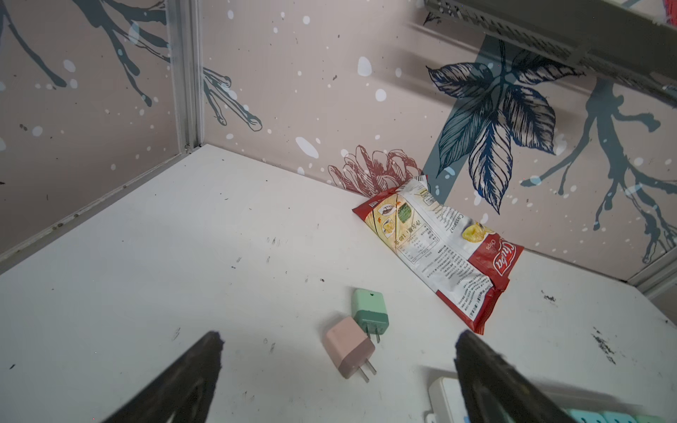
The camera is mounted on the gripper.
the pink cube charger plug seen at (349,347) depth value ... 0.258 m.
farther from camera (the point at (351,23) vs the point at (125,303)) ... The point at (351,23).
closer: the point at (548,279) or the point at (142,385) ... The point at (142,385).
